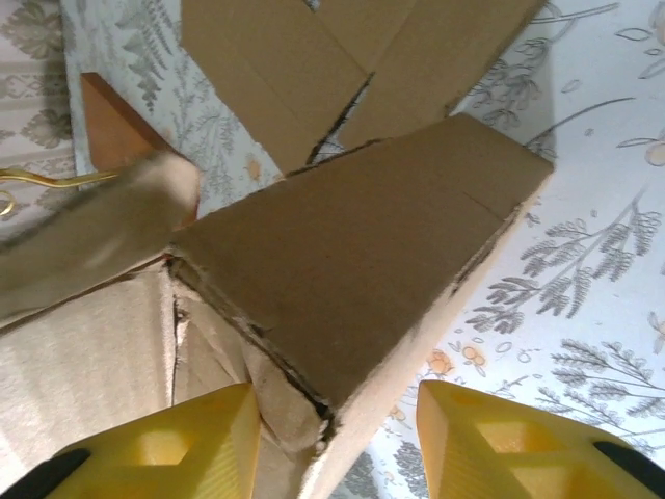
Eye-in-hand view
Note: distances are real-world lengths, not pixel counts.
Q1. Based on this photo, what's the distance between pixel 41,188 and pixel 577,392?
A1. 74.9 centimeters

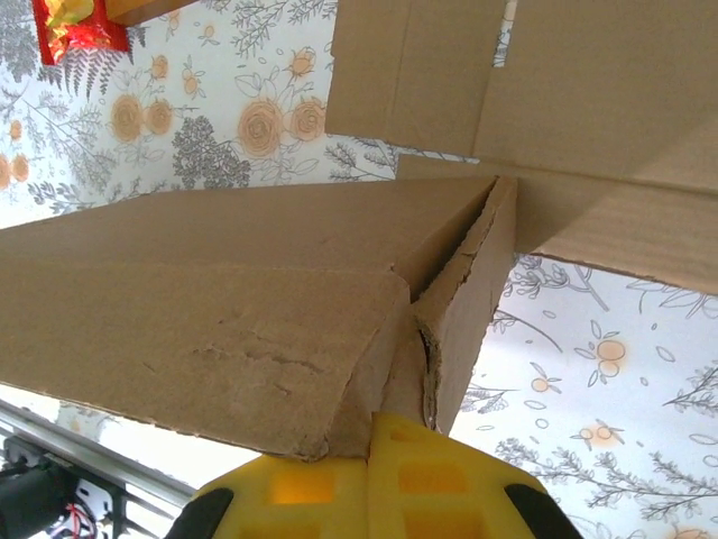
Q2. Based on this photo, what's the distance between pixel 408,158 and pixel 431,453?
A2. 21.9 centimeters

